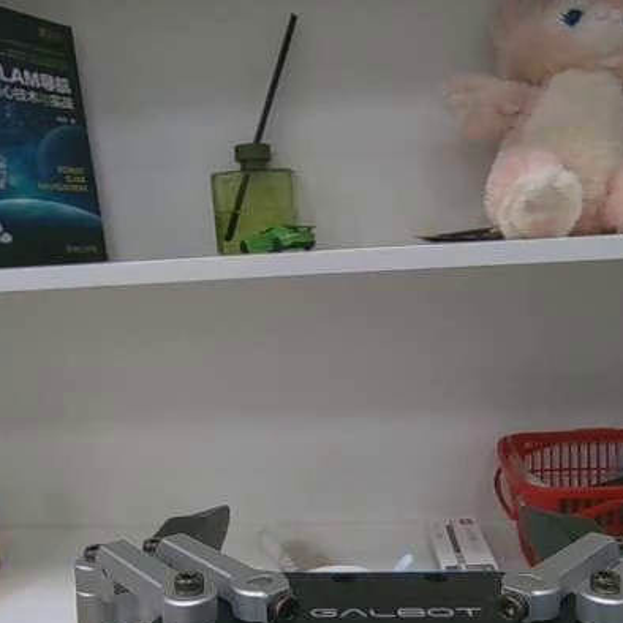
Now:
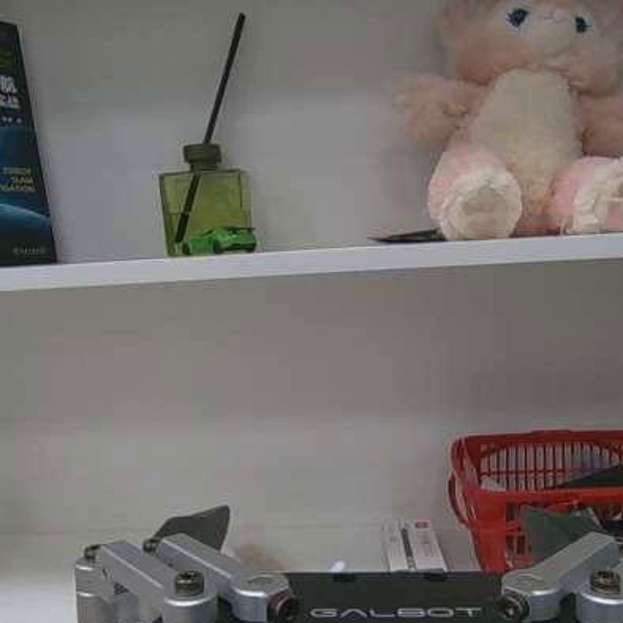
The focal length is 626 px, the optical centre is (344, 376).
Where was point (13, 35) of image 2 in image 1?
[67, 37]
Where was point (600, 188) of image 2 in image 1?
out of view
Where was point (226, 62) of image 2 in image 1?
[278, 63]
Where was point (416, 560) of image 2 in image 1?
[465, 556]
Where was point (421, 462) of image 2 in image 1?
[464, 460]
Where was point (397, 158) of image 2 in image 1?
[445, 158]
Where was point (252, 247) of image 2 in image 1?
[310, 245]
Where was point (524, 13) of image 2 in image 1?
[578, 13]
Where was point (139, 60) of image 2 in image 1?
[191, 61]
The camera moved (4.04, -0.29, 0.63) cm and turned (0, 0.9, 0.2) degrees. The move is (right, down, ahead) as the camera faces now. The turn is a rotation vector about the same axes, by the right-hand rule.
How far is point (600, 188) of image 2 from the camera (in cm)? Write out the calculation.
Same point in image 1: out of view, so can't triangulate
Depth by eye ≈ 47.3 cm
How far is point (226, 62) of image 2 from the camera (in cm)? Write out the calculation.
Same point in image 1: (278, 63)
Lens distortion: small
With the camera's turn undone = (278, 63) rotated by (0, -0.9, -0.2) degrees = (267, 63)
Parallax in x = 267 - 226 = 41 px
Pixels from centre = 267 - 344 = -77 px
Depth = (focal length × move right - pixels from centre × move ahead) / parallax = (626 × 4.04 - (-77) × 0.63) / 41 = (2529.04 - (-48.51)) / 41 = 2577.55 / 41 = 62.9 cm
